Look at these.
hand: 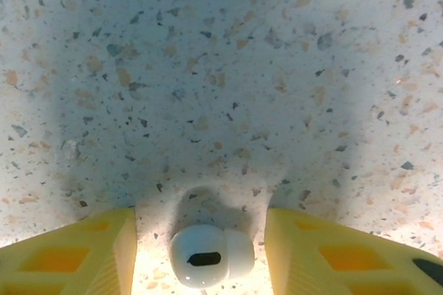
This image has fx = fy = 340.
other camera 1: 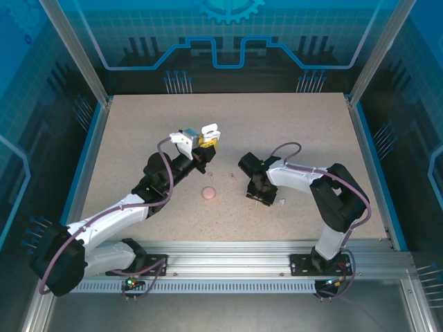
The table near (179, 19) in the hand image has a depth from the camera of 71 millimetres.
